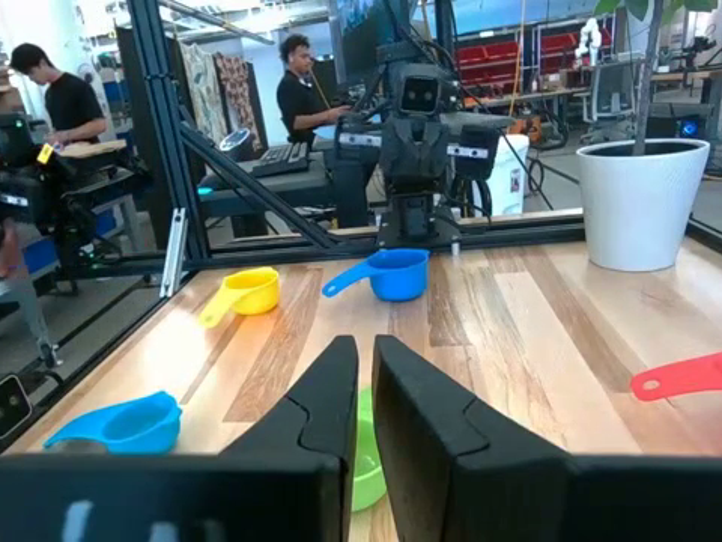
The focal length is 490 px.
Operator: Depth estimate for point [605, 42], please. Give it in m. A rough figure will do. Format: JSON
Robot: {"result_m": 4.81}
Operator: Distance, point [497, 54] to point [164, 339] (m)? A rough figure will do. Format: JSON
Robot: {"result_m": 5.16}
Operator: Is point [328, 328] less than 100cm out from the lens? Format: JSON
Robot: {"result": true}
